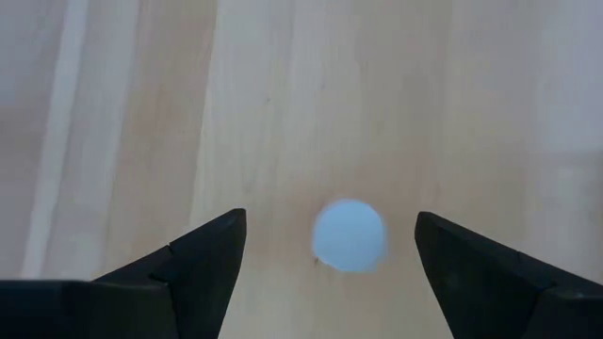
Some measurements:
What is the distance that the fingertips are from the tiny medicine bottle at column 349, row 235?
Answer: 0.7 centimeters away.
